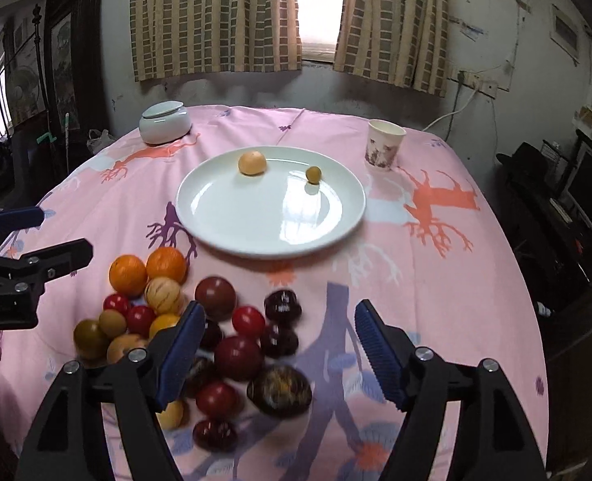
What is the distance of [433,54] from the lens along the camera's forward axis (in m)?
0.652

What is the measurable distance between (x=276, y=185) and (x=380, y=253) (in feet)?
0.619

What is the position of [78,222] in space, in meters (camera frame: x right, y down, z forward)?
(-0.363, -0.030, 0.303)

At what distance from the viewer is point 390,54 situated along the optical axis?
0.688m

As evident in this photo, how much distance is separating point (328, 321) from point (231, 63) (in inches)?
42.23

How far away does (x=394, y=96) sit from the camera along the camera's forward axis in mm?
924

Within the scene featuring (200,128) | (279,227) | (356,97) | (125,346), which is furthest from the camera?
(356,97)

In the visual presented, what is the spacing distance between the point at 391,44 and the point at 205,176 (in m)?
0.844

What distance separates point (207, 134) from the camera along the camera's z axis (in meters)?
0.527

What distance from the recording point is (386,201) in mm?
364

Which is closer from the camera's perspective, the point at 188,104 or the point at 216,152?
the point at 216,152

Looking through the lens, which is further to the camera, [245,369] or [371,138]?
[371,138]

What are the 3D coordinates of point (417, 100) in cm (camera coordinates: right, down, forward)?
(55.4, -61.9, 90.3)

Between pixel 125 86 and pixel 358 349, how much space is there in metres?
1.761

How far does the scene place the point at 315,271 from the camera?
0.270 metres

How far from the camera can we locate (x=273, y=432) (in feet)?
0.502

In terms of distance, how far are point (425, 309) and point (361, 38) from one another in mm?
989

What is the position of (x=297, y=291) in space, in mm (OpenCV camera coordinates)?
(2, 52, 251)

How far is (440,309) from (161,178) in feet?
1.542

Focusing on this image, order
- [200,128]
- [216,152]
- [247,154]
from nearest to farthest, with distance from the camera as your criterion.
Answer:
[247,154]
[216,152]
[200,128]

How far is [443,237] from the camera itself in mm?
305

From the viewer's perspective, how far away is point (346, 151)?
48.3cm

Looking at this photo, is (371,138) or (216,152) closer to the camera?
(371,138)
